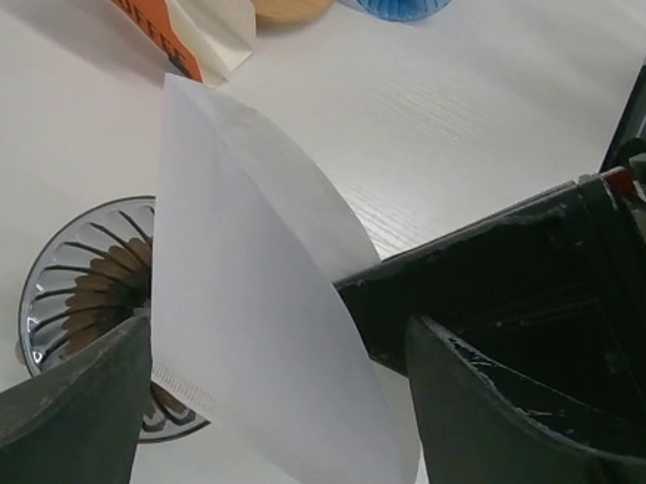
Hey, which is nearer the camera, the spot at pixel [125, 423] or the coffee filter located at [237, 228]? The spot at pixel [125, 423]
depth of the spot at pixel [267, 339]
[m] 0.17 meters
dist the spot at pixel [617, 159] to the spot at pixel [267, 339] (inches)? 18 inches
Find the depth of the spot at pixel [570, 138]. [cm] 51 centimeters
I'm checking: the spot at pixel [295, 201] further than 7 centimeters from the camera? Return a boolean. True
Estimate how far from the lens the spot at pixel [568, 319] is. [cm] 13 centimeters
